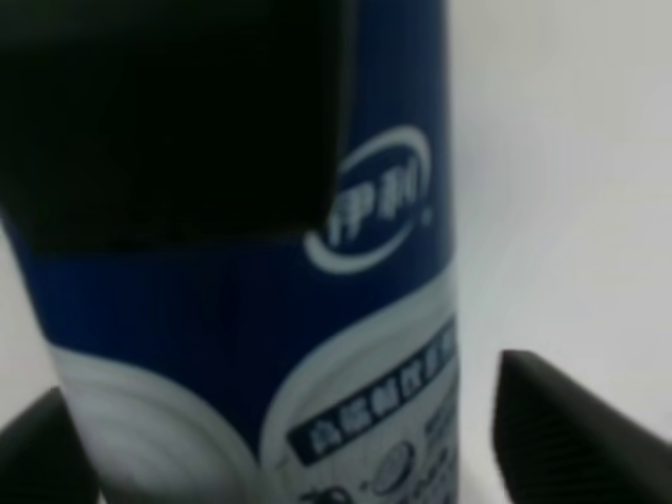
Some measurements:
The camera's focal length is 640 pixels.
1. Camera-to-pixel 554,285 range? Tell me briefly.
From the viewpoint of this photo, pixel 554,285 is 32.4 centimeters away.
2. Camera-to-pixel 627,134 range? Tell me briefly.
From the viewpoint of this photo, pixel 627,134 is 32.5 centimeters away.
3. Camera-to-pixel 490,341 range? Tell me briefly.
From the viewpoint of this photo, pixel 490,341 is 31.5 centimeters away.
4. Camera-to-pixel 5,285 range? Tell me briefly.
From the viewpoint of this photo, pixel 5,285 is 28.1 centimeters away.
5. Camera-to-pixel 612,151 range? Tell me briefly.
From the viewpoint of this photo, pixel 612,151 is 32.7 centimeters away.
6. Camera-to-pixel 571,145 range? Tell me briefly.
From the viewpoint of this photo, pixel 571,145 is 32.4 centimeters away.
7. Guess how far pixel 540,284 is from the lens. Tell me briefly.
Relative to the camera, pixel 540,284 sits at a depth of 32.3 centimeters.
